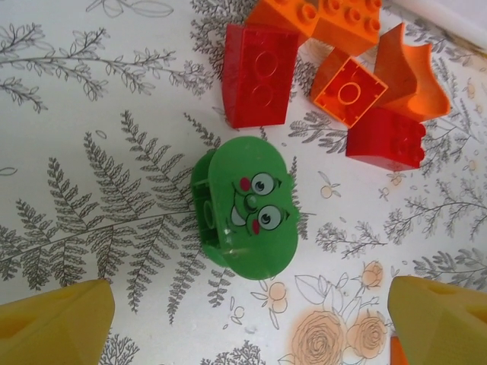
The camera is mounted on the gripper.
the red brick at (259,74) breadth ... 36 millimeters
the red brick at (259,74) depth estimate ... 147 millimeters
